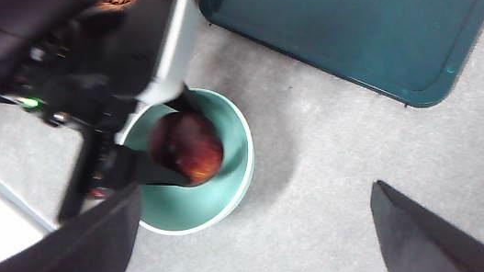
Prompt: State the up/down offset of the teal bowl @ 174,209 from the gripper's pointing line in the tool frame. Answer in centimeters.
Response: 13.8cm down in the tool frame.

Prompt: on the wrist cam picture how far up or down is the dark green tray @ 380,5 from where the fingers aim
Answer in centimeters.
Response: It's 0.9cm up.

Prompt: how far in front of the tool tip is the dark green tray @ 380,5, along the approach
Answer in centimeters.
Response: 29.3cm more.

